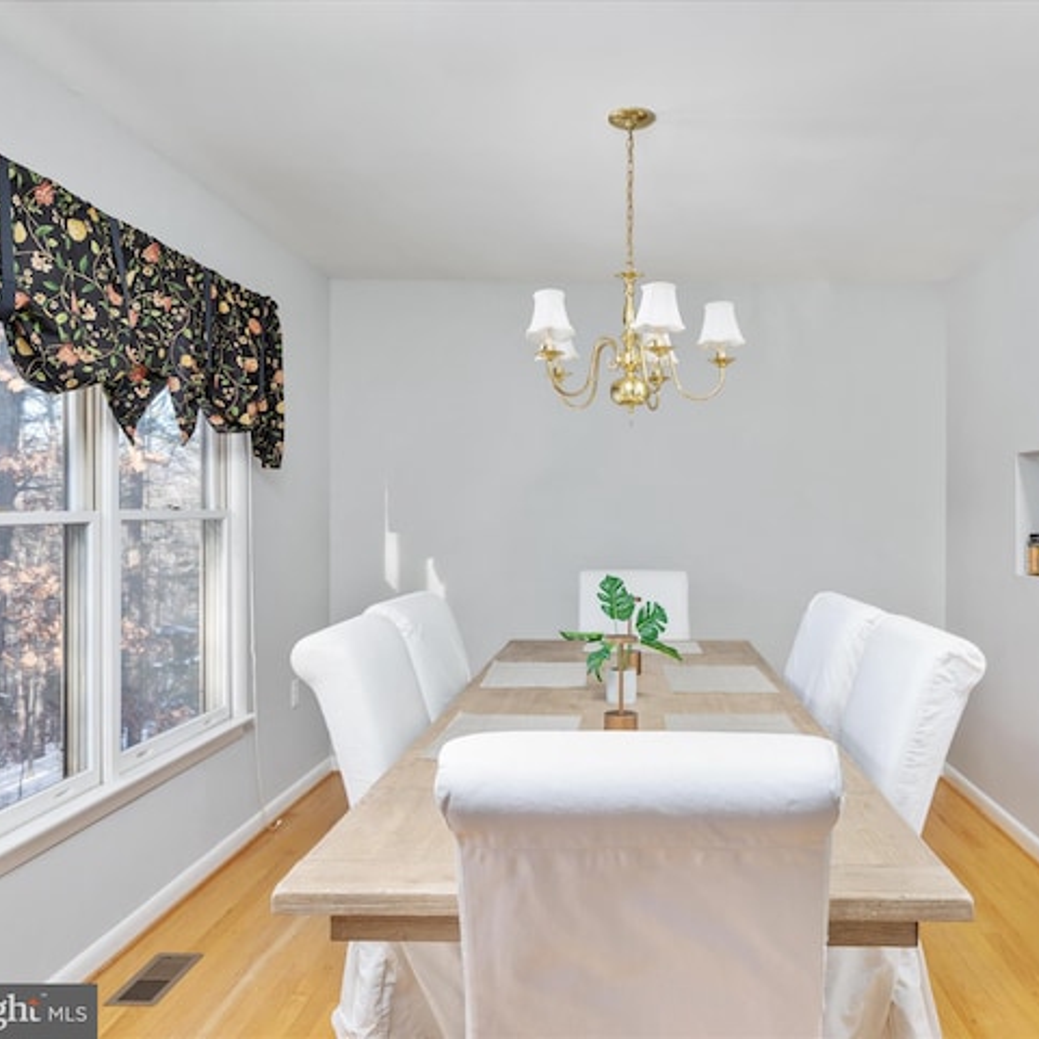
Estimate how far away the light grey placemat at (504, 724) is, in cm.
224.6
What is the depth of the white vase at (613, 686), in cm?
251.6
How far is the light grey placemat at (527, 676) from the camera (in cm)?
291.6
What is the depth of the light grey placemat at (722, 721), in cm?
224.6
